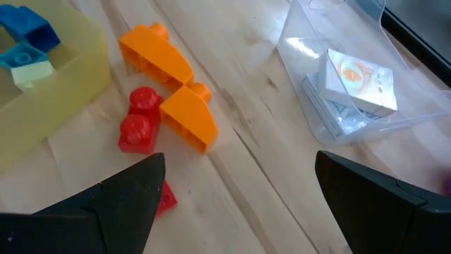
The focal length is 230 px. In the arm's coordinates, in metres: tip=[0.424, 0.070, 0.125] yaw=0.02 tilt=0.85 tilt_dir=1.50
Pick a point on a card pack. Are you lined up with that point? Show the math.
Card pack: at (358, 80)
Going straight down, the gripper lands at: (221, 207)
Gap right in the image: about 0.163 m
Gap up in the image: about 0.145 m
Image right, in the arm's axes = (cos(yaw), sin(yaw)) = (cos(0.02), sin(0.02)) = (1.000, 0.020)
Image up, in the arm's axes = (-sin(yaw), cos(yaw)) = (-0.020, 1.000)
Move = gap right * image right + gap up * image up = 0.163 * (1.000, 0.020) + 0.145 * (-0.020, 1.000) = (0.160, 0.148) m
New position = tip + move = (0.424, 0.070) + (0.160, 0.148) = (0.584, 0.218) m
Distance to move = sqrt(0.160^2 + 0.148^2) = 0.218 m
Lined up (within 0.02 m)? 0.218 >= 0.02, so no
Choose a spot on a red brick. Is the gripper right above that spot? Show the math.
Red brick: at (139, 121)
Going straight down, the gripper lands at: (221, 207)
Gap right in the image: about -0.081 m
Gap up in the image: about 0.069 m
Image right, in the arm's axes = (cos(yaw), sin(yaw)) = (cos(0.02), sin(0.02)) = (1.000, 0.020)
Image up, in the arm's axes = (-sin(yaw), cos(yaw)) = (-0.020, 1.000)
Move = gap right * image right + gap up * image up = -0.081 * (1.000, 0.020) + 0.069 * (-0.020, 1.000) = (-0.082, 0.067) m
New position = tip + move = (0.424, 0.070) + (-0.082, 0.067) = (0.342, 0.137) m
Distance to move = sqrt((-0.082)^2 + 0.067^2) = 0.106 m
Lined up (within 0.02 m)? 0.106 >= 0.02, so no
